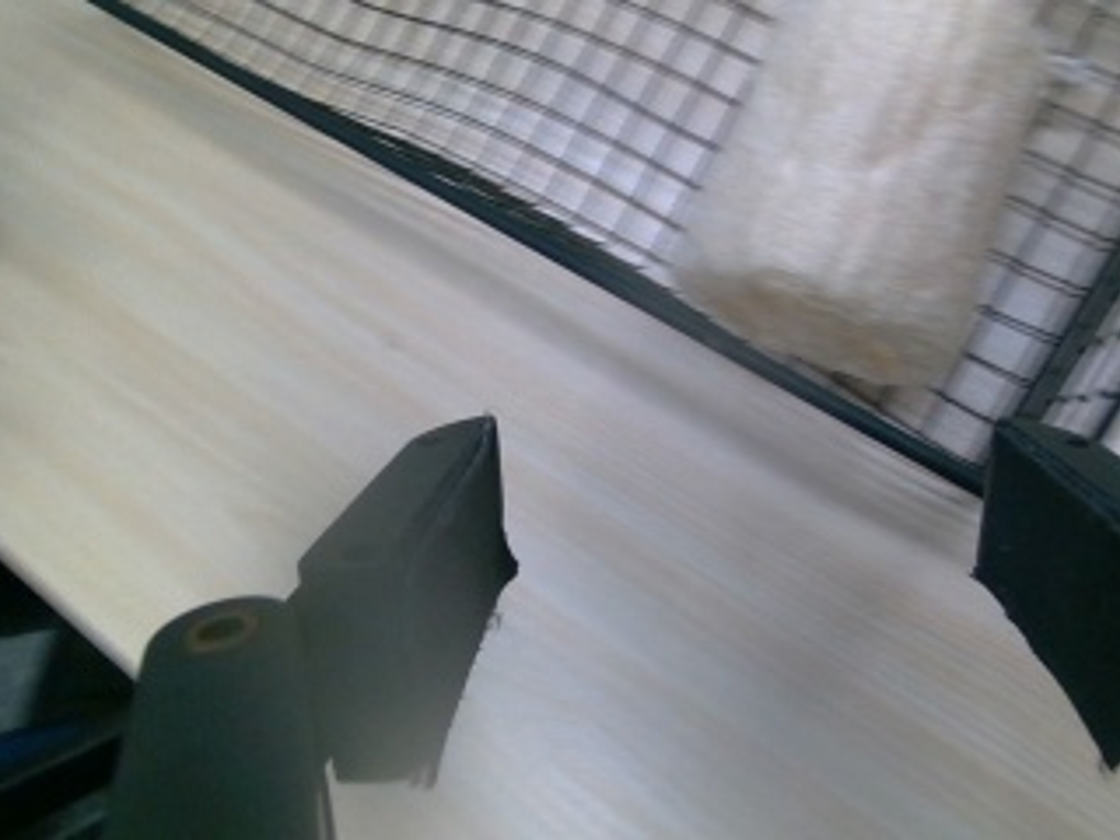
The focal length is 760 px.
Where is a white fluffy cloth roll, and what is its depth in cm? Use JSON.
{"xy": [831, 246], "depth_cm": 14.1}
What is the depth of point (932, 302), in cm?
14.6
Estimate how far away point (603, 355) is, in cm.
22.5
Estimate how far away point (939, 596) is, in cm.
19.4
